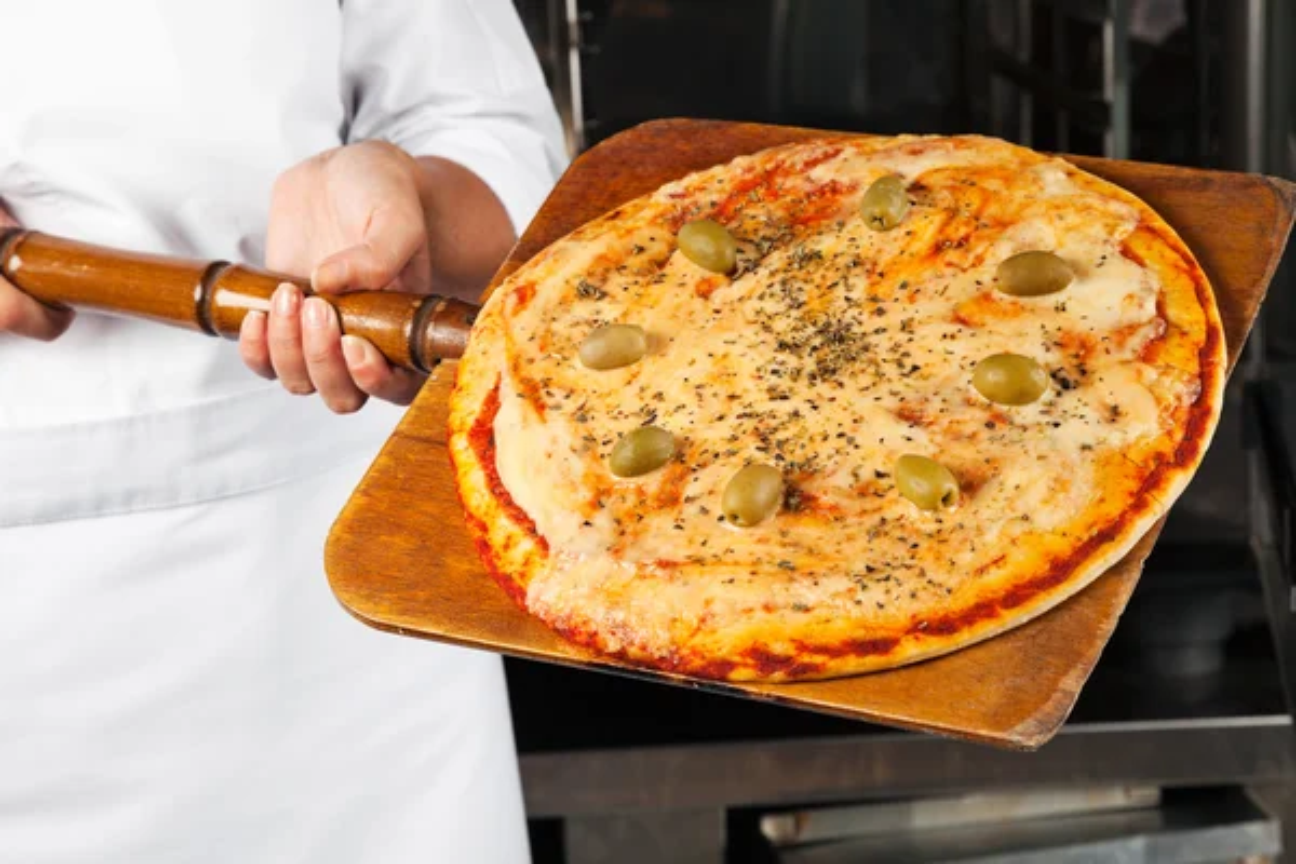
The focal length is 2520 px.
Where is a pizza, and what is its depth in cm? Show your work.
Position in the image: (832, 409)
Opposite edges: (463, 487), (1221, 331)
Size in the image = √((1221 − 463)² + (487 − 331)²) = 774 px
Actual size ≈ 31.5 cm
Depth = focal length × actual size / size in the image = 2520 × 31.5 / 774 = 102.6 cm
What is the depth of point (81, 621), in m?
1.260
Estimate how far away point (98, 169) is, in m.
1.242
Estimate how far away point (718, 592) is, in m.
0.969
